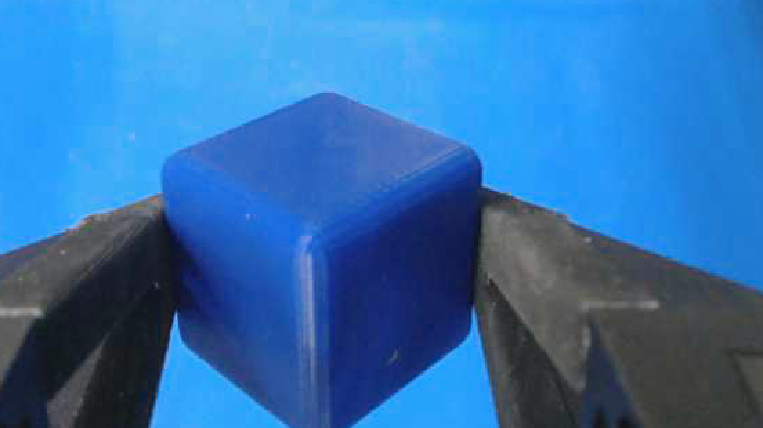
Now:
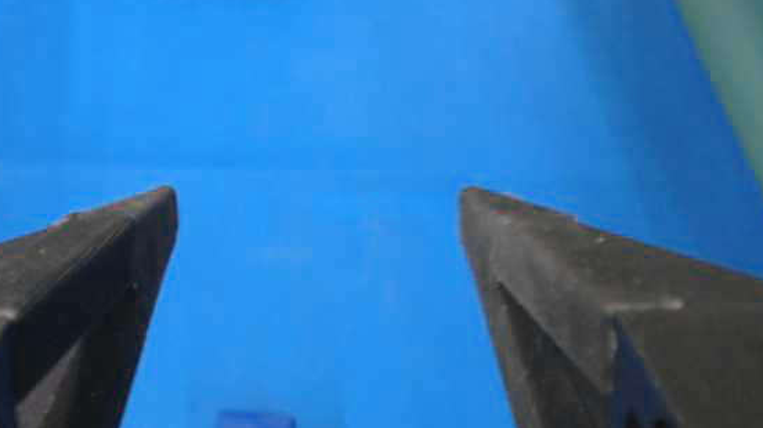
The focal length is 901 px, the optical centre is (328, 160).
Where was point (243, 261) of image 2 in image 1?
[272, 93]
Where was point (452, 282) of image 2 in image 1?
[501, 118]
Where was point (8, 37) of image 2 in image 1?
out of view
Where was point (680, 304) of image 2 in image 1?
on the gripper
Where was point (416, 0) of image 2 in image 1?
out of view
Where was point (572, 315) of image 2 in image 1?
on the gripper
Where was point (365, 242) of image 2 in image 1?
[407, 71]
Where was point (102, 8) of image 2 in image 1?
out of view
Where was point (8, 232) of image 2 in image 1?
[8, 57]
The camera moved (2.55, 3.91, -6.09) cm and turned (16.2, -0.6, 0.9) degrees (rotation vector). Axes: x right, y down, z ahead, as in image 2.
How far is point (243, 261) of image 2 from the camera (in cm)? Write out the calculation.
Same point in image 1: (272, 93)
Lens distortion: small
Without the rotation = (272, 93) rotated by (-16.2, 0.6, -0.9) degrees = (282, 351)
Disparity in y = 351 - 261 = 90 px
Pixels from centre = 351 - 160 = 191 px
Depth = (focal length * move down - pixels from centre * move ahead) / disparity = (901 * 3.91 - 191 * (-6.09)) / 90 = (3522.91 - (-1163.19)) / 90 = 4686.1 / 90 = 52.1 cm
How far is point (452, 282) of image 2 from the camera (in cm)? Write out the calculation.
Same point in image 1: (501, 118)
Lens distortion: small
Without the rotation = (501, 118) rotated by (-16.2, 0.6, -0.9) degrees = (517, 374)
Disparity in y = 374 - 282 = 92 px
Pixels from centre = 374 - 160 = 214 px
Depth = (focal length * move down - pixels from centre * move ahead) / disparity = (901 * 3.91 - 214 * (-6.09)) / 92 = (3522.91 - (-1303.26)) / 92 = 4826.17 / 92 = 52.5 cm
